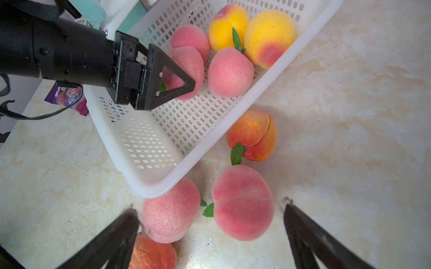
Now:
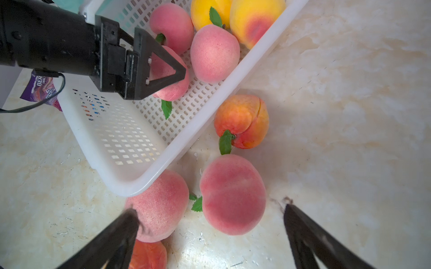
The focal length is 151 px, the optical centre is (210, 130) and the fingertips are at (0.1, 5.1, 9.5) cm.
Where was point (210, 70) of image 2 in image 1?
[225, 87]
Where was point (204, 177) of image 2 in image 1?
[217, 184]
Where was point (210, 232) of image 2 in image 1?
[218, 238]
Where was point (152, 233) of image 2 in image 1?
[167, 234]
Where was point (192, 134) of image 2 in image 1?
[210, 145]
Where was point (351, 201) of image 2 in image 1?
[354, 217]
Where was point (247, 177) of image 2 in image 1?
[257, 187]
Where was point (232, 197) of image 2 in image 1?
[243, 205]
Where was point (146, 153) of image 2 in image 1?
[162, 159]
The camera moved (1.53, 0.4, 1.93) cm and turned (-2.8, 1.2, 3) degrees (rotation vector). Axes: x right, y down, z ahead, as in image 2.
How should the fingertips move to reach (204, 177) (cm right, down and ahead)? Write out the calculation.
In image 1: (217, 184)
Lens distortion: small
With the camera's turn undone = (217, 184) rotated by (2.8, -1.2, -3) degrees = (216, 175)
Parallax in x = 216 - 204 = 12 px
Pixels from centre = 216 - 210 = 6 px
Depth = (focal length × move right - pixels from centre × move ahead) / parallax = (151 × 1.53 - 6 × 1.93) / 12 = (231.03 - 11.58) / 12 = 219.45 / 12 = 18.3 cm
Right of the camera ≈ -0.7 cm
Down from the camera ≈ 5.3 cm
From the fingertips = (right, down, depth) - fingertips = (-0.7, 5.3, 18.3) - (0.1, 5.1, 9.5) = (-0.8, 0.2, 8.8) cm
Between the fingers? no
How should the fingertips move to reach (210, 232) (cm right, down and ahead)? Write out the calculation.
In image 1: (218, 238)
Lens distortion: small
With the camera's turn undone = (218, 238) rotated by (2.8, -1.2, -3) degrees = (220, 227)
Parallax in x = 220 - 210 = 10 px
Pixels from centre = 220 - 210 = 10 px
Depth = (focal length × move right - pixels from centre × move ahead) / parallax = (151 × 1.53 - 10 × 1.93) / 10 = (231.03 - 19.3) / 10 = 211.73 / 10 = 21.2 cm
Right of the camera ≈ -0.1 cm
Down from the camera ≈ 13.4 cm
From the fingertips = (right, down, depth) - fingertips = (-0.1, 13.4, 21.2) - (0.1, 5.1, 9.5) = (-0.2, 8.3, 11.7) cm
Between the fingers? no
